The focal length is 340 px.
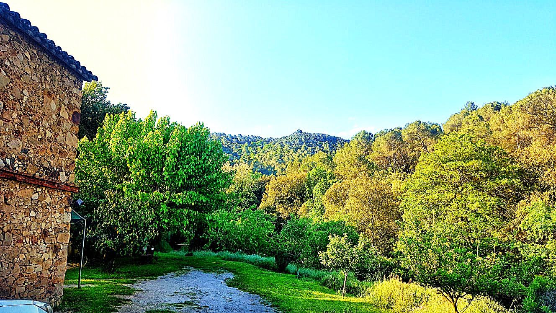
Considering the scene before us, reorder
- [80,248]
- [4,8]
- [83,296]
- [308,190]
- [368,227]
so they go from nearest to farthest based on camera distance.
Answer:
[4,8], [83,296], [80,248], [368,227], [308,190]

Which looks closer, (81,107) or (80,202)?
(80,202)

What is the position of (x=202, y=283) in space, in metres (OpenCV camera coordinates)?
(-2.57, 4.33, 11.56)

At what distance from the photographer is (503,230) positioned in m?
17.5

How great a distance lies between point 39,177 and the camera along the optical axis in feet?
19.9

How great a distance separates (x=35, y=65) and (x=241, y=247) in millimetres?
18695

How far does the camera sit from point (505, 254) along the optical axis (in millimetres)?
14055

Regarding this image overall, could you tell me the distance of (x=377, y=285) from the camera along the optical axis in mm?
12000

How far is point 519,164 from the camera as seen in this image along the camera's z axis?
19.5 m

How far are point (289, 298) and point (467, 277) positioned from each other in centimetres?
462

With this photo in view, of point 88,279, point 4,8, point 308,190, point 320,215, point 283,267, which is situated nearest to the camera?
point 4,8

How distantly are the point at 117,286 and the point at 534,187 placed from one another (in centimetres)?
2034

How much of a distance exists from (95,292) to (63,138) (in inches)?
165

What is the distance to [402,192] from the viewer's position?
962 inches

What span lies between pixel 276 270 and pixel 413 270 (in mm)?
8930

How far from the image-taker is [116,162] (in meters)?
14.5

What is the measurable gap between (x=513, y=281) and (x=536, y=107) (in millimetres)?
15882

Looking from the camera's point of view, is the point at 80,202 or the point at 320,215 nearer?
the point at 80,202

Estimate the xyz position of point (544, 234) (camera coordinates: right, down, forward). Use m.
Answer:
(11.66, 3.41, 14.84)

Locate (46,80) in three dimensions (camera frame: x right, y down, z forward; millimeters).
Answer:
(-4345, -1431, 6359)

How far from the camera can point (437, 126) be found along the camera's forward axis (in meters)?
40.0

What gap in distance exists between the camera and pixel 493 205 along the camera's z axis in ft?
61.1

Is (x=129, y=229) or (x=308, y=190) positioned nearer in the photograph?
(x=129, y=229)
